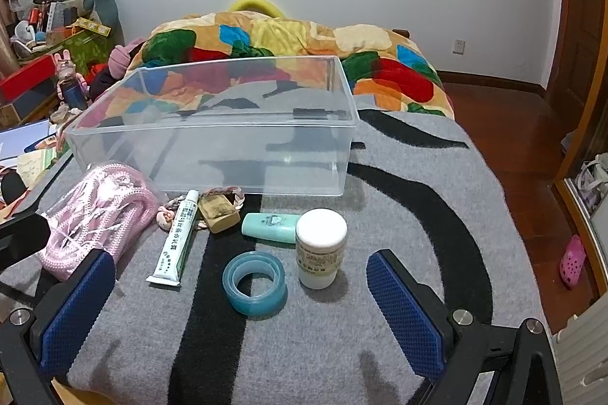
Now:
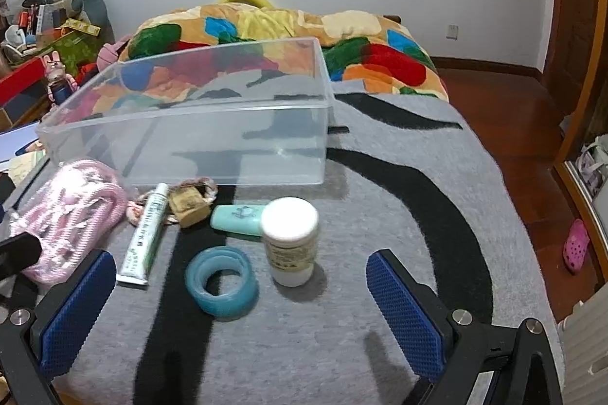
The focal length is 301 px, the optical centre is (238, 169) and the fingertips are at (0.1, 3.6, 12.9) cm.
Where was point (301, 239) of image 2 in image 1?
[333, 246]
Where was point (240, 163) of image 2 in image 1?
[264, 173]
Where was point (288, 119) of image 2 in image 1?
[309, 134]
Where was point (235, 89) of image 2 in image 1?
[252, 99]
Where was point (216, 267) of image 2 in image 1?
[248, 270]
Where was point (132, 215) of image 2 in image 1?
[163, 219]
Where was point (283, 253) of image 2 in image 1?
[316, 258]
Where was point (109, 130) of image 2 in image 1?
[132, 135]
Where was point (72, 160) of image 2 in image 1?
[101, 163]
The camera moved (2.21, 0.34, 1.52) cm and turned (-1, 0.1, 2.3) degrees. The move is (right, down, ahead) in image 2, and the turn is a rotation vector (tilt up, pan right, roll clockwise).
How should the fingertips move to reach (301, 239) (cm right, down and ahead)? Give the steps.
In image 1: (333, 246)
Lens distortion: too large to triangulate
Depth by eye ~ 13.5 cm
Right of the camera ~ 2.9 cm
Down from the camera ~ 3.3 cm
From the fingertips = (right, down, depth) - fingertips = (2.9, 3.3, 13.5) - (0.1, 3.6, 12.9) = (2.8, -0.3, 0.6) cm
Would the fingertips close on that exact spot? maybe
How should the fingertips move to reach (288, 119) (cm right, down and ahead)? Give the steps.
In image 1: (309, 134)
Lens distortion: too large to triangulate
Depth by eye ~ 19.3 cm
Right of the camera = (x - centre x) * depth / focal length = (288 - 238) * 19.3 / 301 = 3.2 cm
Down from the camera = (y - centre y) * depth / focal length = (119 - 169) * 19.3 / 301 = -3.2 cm
From the fingertips = (right, down, depth) - fingertips = (3.2, -3.2, 19.3) - (0.1, 3.6, 12.9) = (3.1, -6.8, 6.4) cm
Would the fingertips close on that exact spot? no
